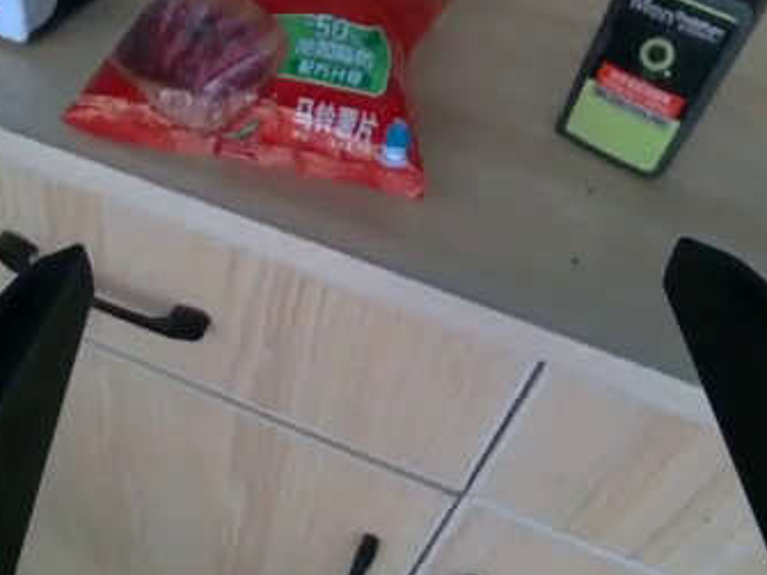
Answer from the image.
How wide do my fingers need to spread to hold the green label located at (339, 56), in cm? 4.6
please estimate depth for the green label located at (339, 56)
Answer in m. 0.333
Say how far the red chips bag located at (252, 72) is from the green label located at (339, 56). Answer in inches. 1.5
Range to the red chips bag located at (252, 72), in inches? 13.2
